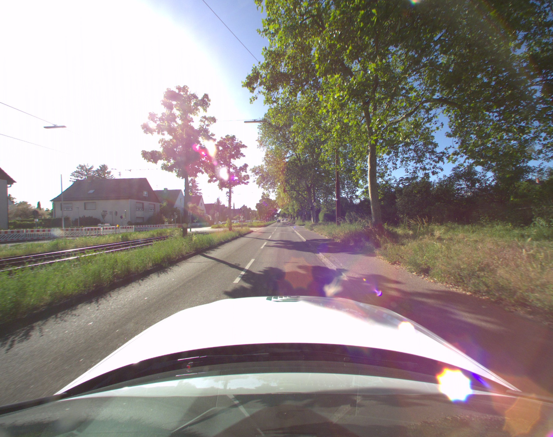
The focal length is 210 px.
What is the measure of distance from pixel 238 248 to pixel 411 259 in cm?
815

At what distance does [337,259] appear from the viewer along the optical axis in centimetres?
719

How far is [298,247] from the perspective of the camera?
1111cm

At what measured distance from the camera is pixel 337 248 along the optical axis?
9561 mm

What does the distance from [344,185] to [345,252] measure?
65.6 ft

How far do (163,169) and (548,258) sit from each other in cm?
1316

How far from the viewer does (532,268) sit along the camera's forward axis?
3.36 metres

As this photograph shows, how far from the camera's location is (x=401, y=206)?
16.9m

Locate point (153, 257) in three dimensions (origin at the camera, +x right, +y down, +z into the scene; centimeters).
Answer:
(-412, 129, 670)

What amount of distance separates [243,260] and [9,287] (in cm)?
534

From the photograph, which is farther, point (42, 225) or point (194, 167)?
point (42, 225)

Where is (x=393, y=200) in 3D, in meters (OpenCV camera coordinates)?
(10.24, -1.50, 18.76)

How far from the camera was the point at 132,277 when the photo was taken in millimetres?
5418

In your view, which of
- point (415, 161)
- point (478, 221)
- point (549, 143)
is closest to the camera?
point (549, 143)

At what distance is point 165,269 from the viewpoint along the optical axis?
6.47m

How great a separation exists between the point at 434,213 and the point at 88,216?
55755 mm

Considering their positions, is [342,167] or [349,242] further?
[342,167]

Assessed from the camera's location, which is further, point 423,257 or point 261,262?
point 261,262

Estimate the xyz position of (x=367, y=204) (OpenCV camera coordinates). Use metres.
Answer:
(10.25, -1.48, 24.48)

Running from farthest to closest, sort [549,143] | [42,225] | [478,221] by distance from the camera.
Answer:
[42,225] → [478,221] → [549,143]

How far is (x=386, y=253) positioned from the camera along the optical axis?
262 inches

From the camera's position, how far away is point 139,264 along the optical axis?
6.05m

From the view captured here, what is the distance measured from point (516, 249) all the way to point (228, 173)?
20.5 metres
